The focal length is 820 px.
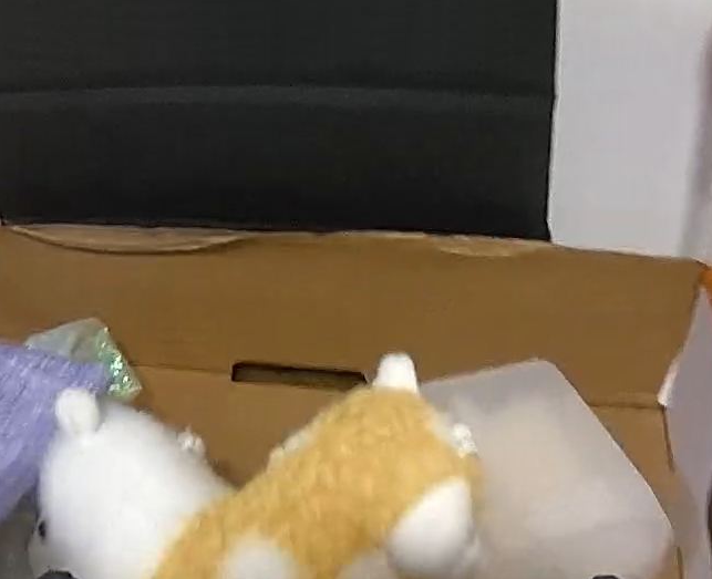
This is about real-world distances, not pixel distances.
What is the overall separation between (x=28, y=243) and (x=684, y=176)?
33.3 centimetres

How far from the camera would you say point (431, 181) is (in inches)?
12.38

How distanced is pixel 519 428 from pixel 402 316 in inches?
3.32

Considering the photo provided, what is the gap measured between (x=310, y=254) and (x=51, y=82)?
0.452 ft

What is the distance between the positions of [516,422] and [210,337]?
149mm

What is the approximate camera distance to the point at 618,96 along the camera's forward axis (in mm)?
404

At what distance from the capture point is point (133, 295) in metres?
0.351

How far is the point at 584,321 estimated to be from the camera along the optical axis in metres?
0.312

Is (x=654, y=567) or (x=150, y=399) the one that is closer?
(x=654, y=567)

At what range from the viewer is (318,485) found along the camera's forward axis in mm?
202

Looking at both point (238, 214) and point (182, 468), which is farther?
point (238, 214)

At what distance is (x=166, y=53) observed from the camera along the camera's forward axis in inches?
12.40

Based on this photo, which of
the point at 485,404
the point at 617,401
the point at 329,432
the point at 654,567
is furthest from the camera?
the point at 617,401

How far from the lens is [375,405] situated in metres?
0.215

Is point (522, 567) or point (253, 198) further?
point (253, 198)

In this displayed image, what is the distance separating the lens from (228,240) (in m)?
0.323

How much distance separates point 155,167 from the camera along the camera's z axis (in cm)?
34.2

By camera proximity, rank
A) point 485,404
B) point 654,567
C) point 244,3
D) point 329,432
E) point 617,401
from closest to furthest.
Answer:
point 329,432, point 654,567, point 485,404, point 244,3, point 617,401

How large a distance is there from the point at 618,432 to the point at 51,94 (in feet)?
0.909

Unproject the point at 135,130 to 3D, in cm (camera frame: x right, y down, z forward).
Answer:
(-9.2, -6.8, 33.4)

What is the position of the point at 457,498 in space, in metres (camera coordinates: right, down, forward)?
(0.025, 0.050, 0.194)

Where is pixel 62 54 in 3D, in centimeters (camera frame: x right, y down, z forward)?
(-12.3, -10.2, 32.5)

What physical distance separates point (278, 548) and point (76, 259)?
0.200 meters
